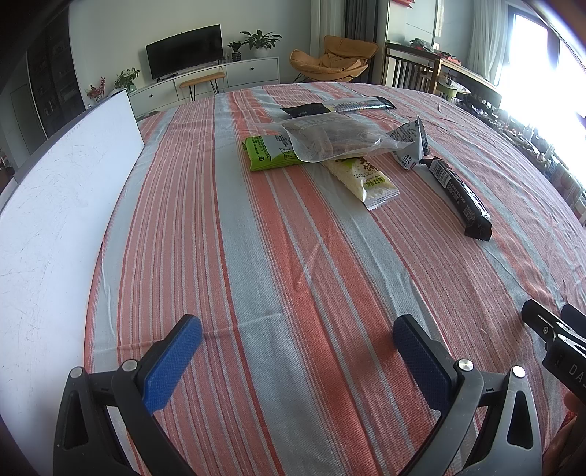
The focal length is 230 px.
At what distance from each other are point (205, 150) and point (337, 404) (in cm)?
25.8

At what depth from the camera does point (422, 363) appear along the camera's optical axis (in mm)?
72

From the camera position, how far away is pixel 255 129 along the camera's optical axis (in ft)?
0.810

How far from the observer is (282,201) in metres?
0.165

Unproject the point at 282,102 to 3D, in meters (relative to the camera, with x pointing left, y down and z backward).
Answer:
(0.023, -0.250, -0.317)

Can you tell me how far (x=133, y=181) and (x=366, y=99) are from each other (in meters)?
0.363

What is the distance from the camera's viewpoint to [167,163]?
21.0 centimetres

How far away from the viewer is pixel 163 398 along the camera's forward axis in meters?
0.061

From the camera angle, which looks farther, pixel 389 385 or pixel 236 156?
pixel 236 156

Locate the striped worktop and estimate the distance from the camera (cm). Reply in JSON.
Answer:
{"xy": [256, 256], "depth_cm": 13.6}

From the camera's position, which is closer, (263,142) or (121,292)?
(121,292)

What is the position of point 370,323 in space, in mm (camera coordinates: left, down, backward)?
(-39, 38, -110)

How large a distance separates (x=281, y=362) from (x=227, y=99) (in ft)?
1.475

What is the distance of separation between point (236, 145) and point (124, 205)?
0.136 metres

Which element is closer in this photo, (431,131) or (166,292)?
(166,292)

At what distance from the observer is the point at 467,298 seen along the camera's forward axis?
4.52 inches

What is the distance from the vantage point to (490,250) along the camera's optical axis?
0.450 ft

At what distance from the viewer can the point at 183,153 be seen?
0.722 ft
